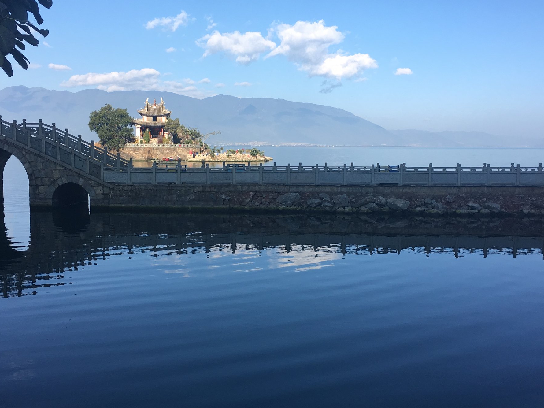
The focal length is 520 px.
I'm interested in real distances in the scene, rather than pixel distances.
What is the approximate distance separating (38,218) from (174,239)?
11943 millimetres

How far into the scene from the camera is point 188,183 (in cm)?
3491

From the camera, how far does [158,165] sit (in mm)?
48929

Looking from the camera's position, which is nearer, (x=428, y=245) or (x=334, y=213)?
(x=428, y=245)

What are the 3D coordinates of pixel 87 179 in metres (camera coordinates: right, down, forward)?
(-12.30, -1.61, 34.53)

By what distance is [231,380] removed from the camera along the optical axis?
933cm

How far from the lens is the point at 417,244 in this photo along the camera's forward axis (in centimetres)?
2462

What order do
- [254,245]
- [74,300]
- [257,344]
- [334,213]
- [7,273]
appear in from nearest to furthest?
[257,344]
[74,300]
[7,273]
[254,245]
[334,213]

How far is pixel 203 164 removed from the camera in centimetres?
3782

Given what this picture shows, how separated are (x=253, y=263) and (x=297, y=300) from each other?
5.26 m

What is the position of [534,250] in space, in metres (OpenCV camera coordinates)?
(11.63, 2.06, 23.57)

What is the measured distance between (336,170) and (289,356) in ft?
84.4

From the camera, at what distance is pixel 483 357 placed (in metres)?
10.8

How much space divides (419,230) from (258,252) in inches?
429

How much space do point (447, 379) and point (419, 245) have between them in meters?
15.1

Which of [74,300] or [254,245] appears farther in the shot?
[254,245]

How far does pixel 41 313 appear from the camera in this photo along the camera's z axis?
1316cm

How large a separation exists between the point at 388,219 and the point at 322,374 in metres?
23.5

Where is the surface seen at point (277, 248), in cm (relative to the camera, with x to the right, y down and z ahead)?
(23, 195, 2307)

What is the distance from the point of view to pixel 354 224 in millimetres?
30495

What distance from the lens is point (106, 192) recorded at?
34.6 metres

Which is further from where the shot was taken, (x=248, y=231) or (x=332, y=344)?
(x=248, y=231)

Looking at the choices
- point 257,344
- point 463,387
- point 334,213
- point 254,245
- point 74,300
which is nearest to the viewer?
point 463,387
